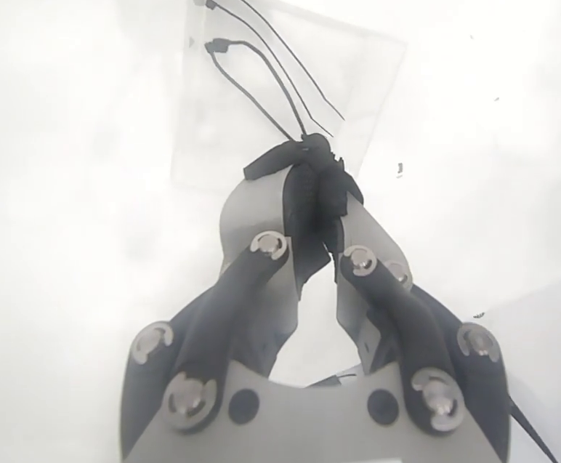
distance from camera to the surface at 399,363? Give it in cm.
7.1
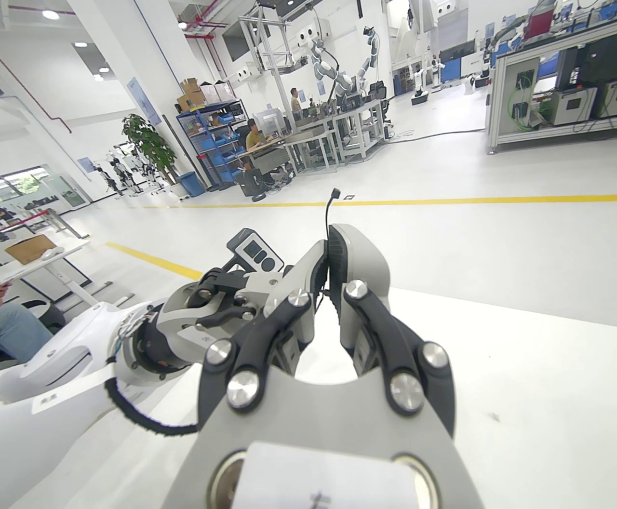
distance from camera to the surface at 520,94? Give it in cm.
217.7
